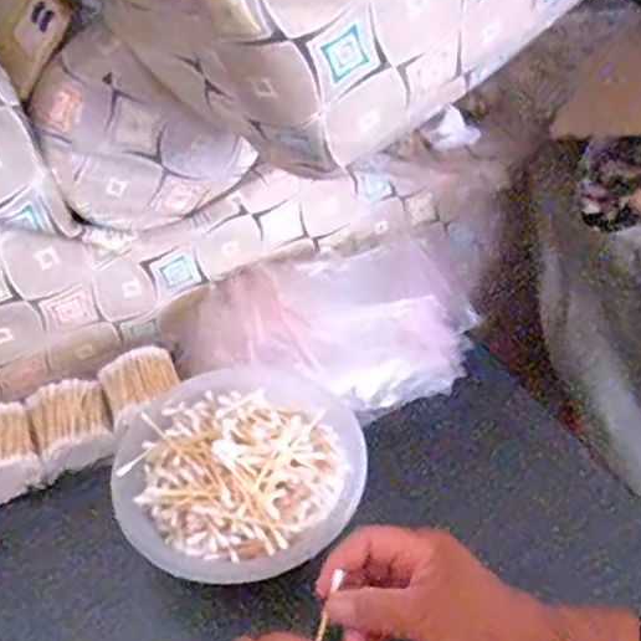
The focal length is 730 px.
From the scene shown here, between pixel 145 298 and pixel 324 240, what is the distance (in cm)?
18.1

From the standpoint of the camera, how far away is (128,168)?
55.0cm

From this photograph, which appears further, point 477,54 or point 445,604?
point 477,54

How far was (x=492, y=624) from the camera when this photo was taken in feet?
1.348

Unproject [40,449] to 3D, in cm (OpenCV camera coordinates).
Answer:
(-21.7, 10.0, 57.1)

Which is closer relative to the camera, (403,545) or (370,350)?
(403,545)

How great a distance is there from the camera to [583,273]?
71.4 centimetres

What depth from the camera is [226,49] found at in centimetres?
41.0

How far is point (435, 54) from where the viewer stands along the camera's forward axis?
45.4cm

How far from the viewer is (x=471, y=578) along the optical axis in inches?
16.56

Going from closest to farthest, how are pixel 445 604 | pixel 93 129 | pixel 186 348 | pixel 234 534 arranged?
pixel 445 604 → pixel 234 534 → pixel 93 129 → pixel 186 348

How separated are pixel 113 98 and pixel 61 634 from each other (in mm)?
440

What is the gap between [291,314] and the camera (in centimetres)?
61.9

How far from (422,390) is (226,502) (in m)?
0.212

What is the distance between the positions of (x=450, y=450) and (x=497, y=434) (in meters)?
0.042

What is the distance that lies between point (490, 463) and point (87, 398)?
331 mm

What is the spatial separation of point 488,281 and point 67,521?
1.610 ft

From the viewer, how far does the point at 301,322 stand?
62.1cm

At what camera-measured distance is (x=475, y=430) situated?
0.604 meters

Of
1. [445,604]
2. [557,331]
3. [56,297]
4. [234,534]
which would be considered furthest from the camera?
[557,331]

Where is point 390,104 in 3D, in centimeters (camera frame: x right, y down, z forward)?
(4.4, -13.6, 46.3)

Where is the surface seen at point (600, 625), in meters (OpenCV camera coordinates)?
(0.154, 0.167, 0.398)

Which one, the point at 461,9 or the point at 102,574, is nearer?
the point at 461,9
